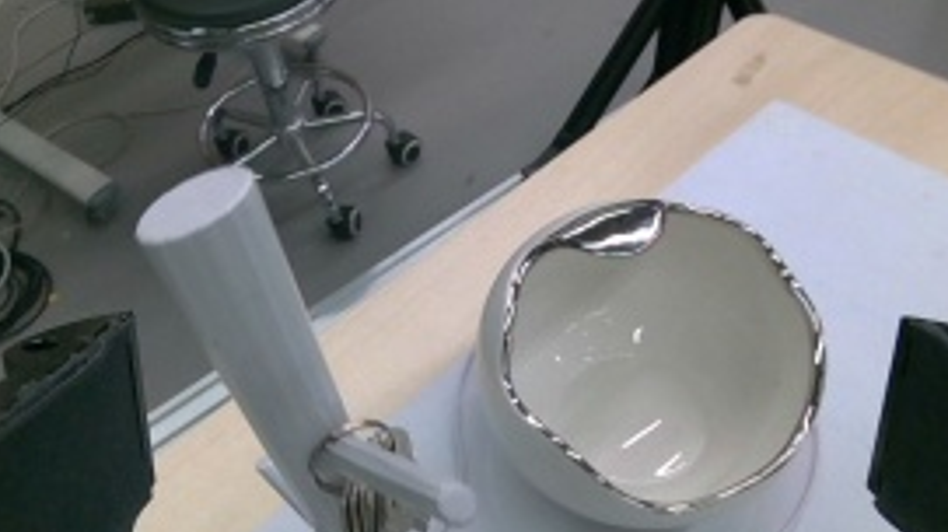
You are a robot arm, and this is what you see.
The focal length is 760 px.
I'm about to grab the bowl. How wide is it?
132 millimetres
